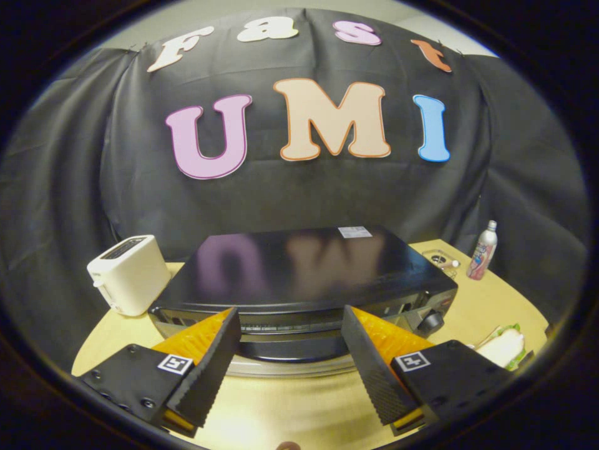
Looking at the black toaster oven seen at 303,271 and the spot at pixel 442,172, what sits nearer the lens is the black toaster oven seen at 303,271.
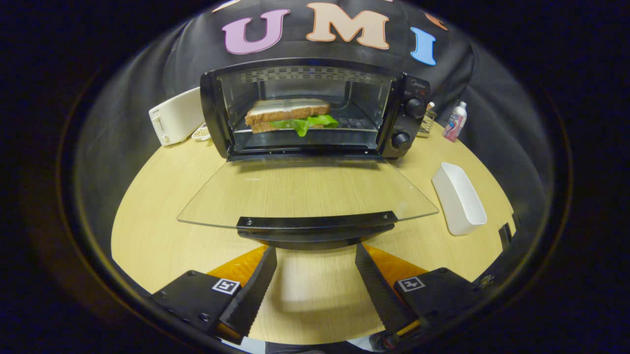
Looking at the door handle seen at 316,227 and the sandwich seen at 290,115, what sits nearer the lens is the door handle.
